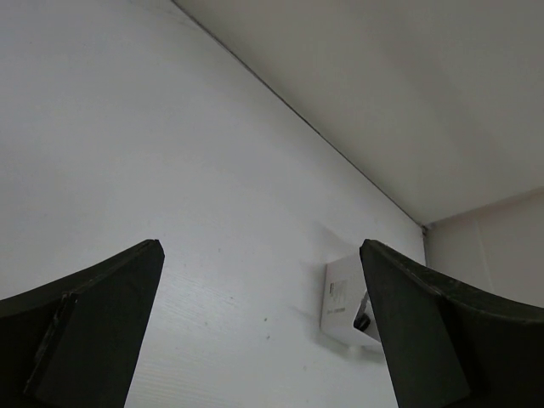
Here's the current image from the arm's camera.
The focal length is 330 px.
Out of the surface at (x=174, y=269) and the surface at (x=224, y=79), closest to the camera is the surface at (x=174, y=269).
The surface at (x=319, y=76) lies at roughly 72.4cm from the camera.
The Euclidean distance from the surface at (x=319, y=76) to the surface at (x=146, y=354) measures 62.2cm.
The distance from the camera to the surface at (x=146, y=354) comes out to 38.3cm.
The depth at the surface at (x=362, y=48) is 66.0cm.
